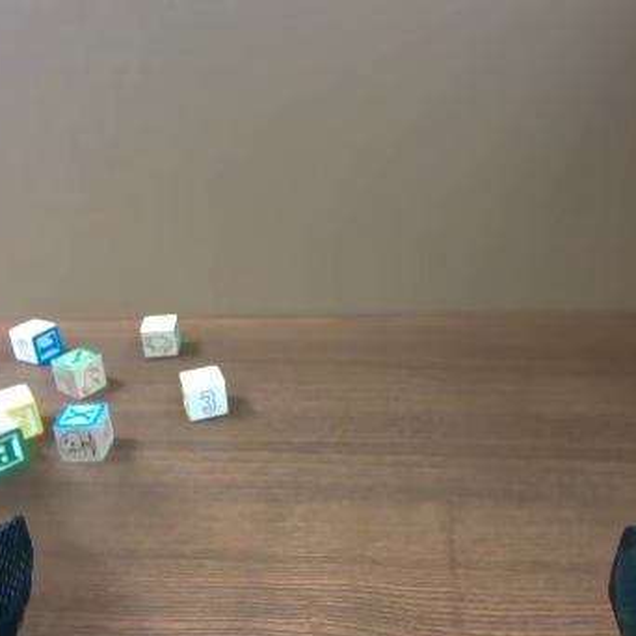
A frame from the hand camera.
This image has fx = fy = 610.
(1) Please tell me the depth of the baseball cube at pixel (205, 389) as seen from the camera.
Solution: Judging by eye, the baseball cube at pixel (205, 389) is 45.5 centimetres from the camera.
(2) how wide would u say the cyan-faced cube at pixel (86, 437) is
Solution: The cyan-faced cube at pixel (86, 437) is roughly 3.8 centimetres across.
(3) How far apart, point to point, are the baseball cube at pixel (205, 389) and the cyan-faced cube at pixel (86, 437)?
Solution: The 3D distance between the baseball cube at pixel (205, 389) and the cyan-faced cube at pixel (86, 437) comes to 9.0 centimetres.
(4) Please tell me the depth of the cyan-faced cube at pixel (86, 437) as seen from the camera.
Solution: The camera is separated from the cyan-faced cube at pixel (86, 437) by 41.1 centimetres.
